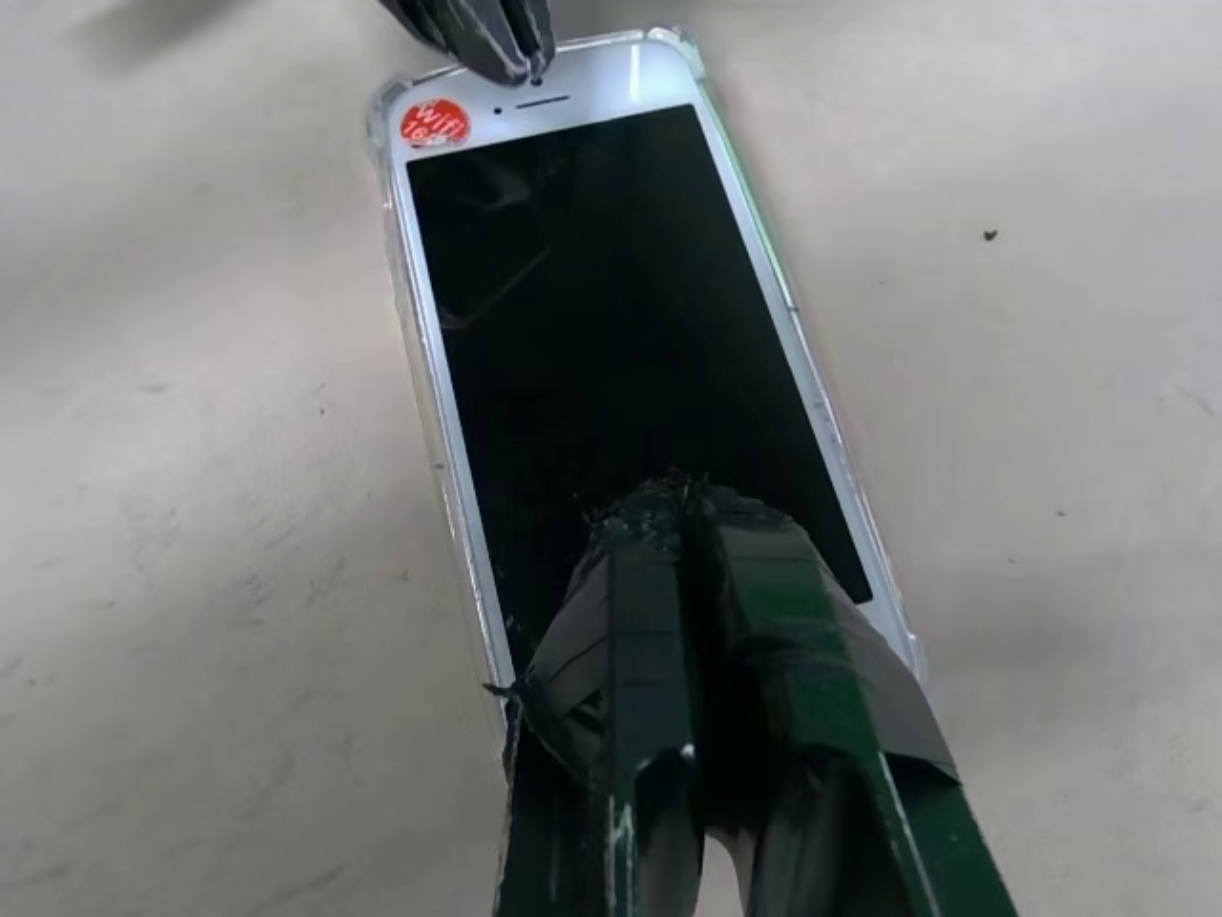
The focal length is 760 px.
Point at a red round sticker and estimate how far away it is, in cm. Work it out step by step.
Pixel: (434, 123)
Opposite edges: (401, 123), (468, 123)
Apparent size = 468 - 401 = 67 px
Actual size ≈ 1.1 cm
Depth = focal length * actual size / apparent size = 760 * 1.1 / 67 = 12.5 cm
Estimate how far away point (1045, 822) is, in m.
0.099
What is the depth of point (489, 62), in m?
0.124
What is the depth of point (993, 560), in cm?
10.9
